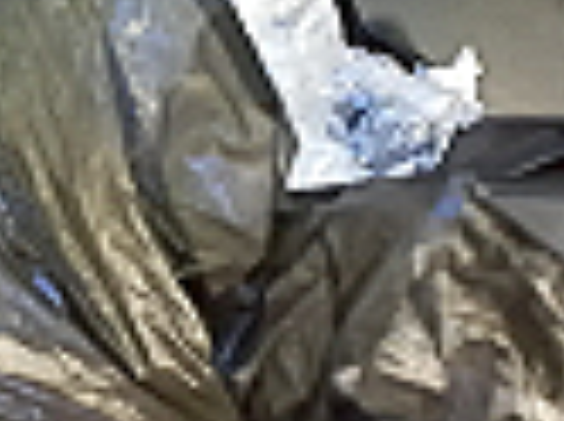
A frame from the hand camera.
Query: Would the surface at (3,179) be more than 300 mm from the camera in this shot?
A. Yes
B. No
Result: B.
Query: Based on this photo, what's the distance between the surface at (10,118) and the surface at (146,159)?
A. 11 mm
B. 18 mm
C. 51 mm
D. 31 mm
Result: D.
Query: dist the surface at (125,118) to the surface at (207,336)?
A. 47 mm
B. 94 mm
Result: A.
